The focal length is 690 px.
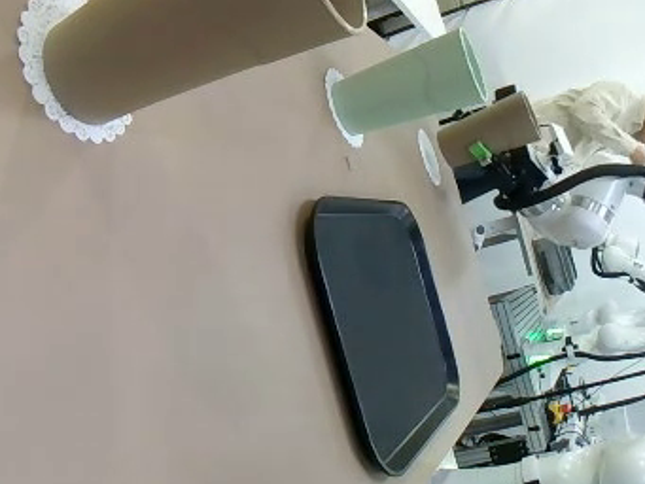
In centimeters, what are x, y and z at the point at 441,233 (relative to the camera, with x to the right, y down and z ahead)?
(19.2, -1.5, 110.0)

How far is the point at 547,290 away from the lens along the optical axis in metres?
2.547

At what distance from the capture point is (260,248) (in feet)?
1.671

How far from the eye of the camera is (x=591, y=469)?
0.960 metres

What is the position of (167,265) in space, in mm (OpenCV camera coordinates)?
(-91, 13, 396)

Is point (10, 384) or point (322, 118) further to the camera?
point (322, 118)

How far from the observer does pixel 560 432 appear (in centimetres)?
246.6

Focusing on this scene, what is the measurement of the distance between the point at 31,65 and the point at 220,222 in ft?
0.587

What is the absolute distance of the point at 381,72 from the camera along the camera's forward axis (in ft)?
2.417

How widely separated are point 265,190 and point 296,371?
0.146 metres

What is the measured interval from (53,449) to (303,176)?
0.393 metres

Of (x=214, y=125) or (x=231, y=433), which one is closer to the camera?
(x=231, y=433)

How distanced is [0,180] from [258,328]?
22.6cm

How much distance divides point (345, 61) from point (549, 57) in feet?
9.145

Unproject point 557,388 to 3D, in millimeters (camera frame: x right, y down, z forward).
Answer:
(908, 564, 2512)

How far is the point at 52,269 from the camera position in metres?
0.307

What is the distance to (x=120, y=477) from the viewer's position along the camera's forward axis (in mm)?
306

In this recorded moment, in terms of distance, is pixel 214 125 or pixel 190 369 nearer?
pixel 190 369

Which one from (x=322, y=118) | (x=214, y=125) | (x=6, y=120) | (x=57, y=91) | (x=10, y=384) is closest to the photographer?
(x=10, y=384)

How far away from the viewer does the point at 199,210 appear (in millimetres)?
446

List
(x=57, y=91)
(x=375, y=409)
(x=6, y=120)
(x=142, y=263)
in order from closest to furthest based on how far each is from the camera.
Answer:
(x=6, y=120), (x=57, y=91), (x=142, y=263), (x=375, y=409)

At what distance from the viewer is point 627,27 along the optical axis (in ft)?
10.330

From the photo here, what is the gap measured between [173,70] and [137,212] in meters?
0.094
